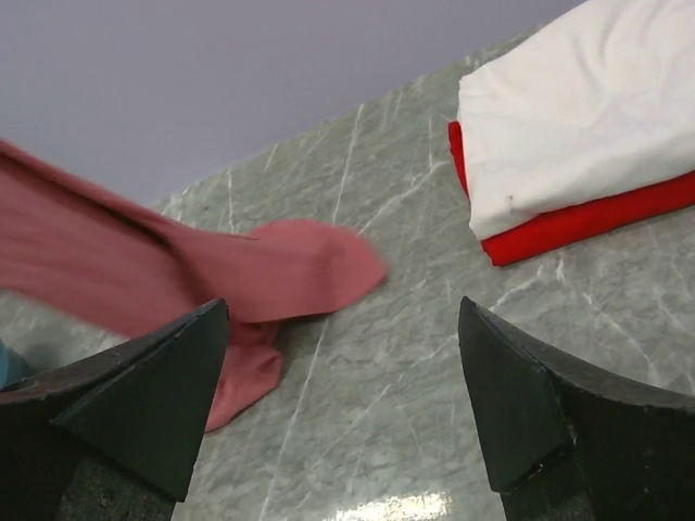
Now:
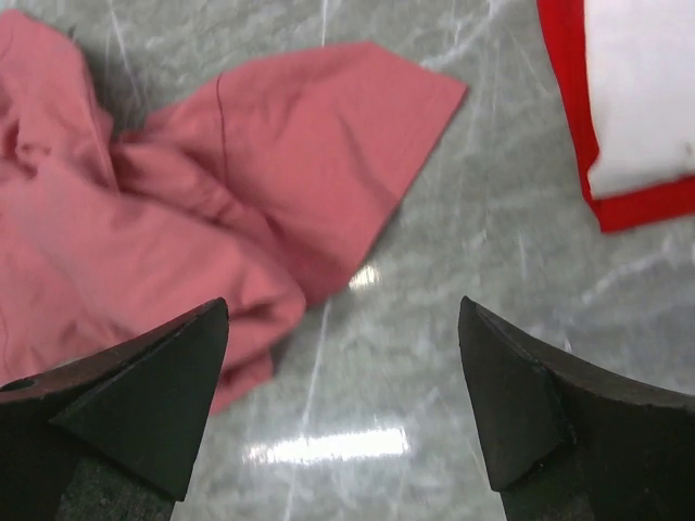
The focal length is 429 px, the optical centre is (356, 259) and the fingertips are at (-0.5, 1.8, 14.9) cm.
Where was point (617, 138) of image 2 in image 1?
[477, 199]
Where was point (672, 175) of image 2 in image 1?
[513, 216]
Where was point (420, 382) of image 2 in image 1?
[378, 382]
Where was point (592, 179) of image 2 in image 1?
[470, 226]
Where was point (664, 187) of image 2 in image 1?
[519, 229]
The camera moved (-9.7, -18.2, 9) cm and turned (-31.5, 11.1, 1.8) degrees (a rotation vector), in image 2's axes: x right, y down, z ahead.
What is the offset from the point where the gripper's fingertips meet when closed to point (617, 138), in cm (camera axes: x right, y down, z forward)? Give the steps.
Same point in image 1: (477, 199)
Lens distortion: small
Corrected for the turn = (477, 199) rotated by (31.5, -11.1, -1.8) degrees = (403, -89)
Disparity in y = -89 - 138 = -227 px
Pixels from centre = -89 - 259 = -348 px
Depth = (focal length * move down - pixels from centre * move ahead) / disparity = (429 * (-18.2) - (-348) * 9) / (-227) = (-7807.8 - (-3132)) / (-227) = -4675.8 / (-227) = 20.6 cm
Right of the camera: about 12.7 cm
Down from the camera: about -5.9 cm
From the fingertips = (right, down, depth) - fingertips = (12.7, -5.9, 20.6) - (-0.5, 1.8, 14.9) = (13.2, -7.7, 5.7) cm
Between the fingers? no
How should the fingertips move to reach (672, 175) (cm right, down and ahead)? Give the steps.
Same point in image 1: (513, 216)
Lens distortion: small
Corrected for the turn = (513, 216) rotated by (31.5, -11.1, -1.8) degrees = (442, -61)
Disparity in y = -61 - 175 = -236 px
Pixels from centre = -61 - 259 = -320 px
Depth = (focal length * move down - pixels from centre * move ahead) / disparity = (429 * (-18.2) - (-320) * 9) / (-236) = (-7807.8 - (-2880)) / (-236) = -4927.8 / (-236) = 20.9 cm
Right of the camera: about 15.6 cm
Down from the camera: about -4.1 cm
From the fingertips = (right, down, depth) - fingertips = (15.6, -4.1, 20.9) - (-0.5, 1.8, 14.9) = (16.1, -5.9, 6.0) cm
Between the fingers? no
